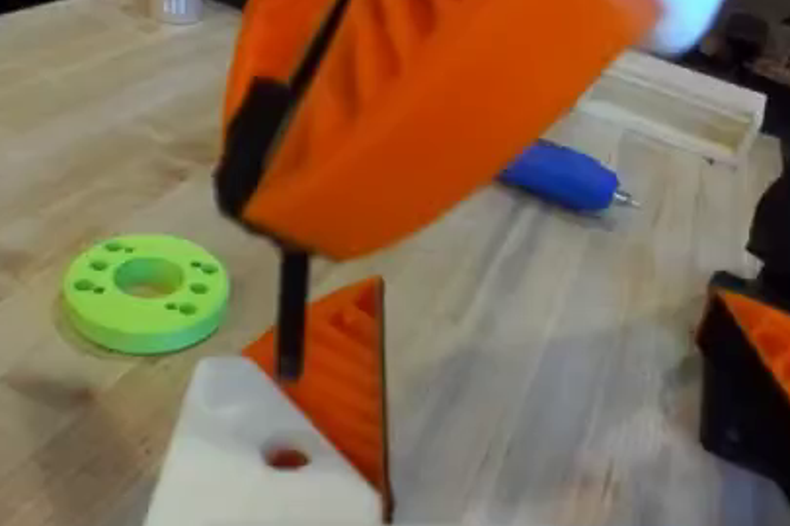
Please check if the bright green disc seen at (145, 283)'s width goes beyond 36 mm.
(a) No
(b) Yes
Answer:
(b)
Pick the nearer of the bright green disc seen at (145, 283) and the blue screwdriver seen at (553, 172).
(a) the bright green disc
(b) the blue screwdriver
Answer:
(a)
